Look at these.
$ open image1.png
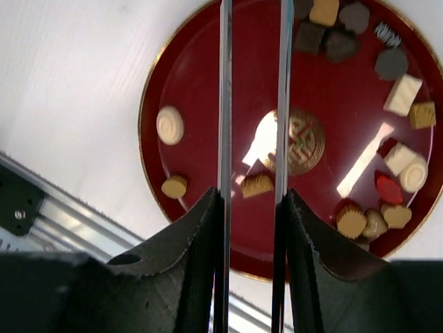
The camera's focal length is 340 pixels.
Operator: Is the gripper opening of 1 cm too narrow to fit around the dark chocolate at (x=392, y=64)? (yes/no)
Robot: Yes
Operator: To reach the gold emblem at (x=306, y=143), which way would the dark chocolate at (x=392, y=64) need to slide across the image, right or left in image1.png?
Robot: Left
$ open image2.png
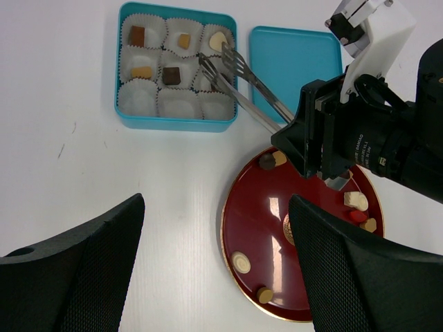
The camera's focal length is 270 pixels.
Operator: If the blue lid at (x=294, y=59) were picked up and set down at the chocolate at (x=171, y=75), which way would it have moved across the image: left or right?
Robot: Left
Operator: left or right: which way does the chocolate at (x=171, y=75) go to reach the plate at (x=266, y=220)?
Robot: Right
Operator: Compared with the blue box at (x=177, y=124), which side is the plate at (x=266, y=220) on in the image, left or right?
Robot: Right
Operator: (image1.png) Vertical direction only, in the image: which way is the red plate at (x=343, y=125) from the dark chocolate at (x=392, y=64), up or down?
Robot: Down
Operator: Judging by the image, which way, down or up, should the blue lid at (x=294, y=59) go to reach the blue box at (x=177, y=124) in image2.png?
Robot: Down
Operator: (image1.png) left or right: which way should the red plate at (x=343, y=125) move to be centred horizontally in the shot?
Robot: Left
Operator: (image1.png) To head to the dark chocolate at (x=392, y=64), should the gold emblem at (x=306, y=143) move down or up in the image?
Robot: Up
